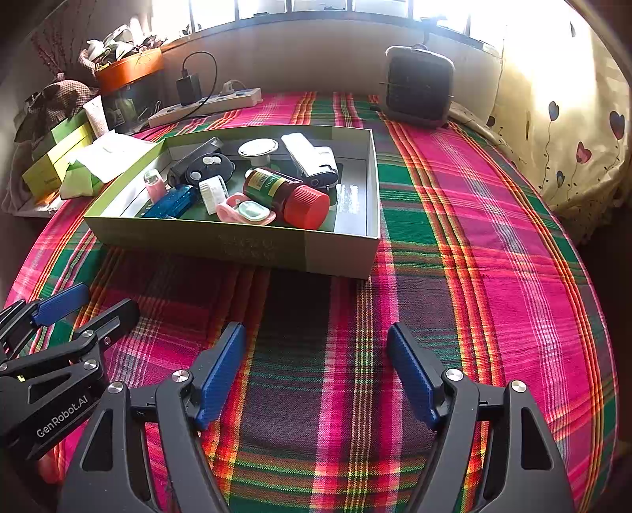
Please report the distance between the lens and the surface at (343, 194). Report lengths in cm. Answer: The depth is 19.2 cm.
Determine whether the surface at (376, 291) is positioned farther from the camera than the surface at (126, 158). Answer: nope
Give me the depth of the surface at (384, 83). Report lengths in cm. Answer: Looks like 29.1 cm.
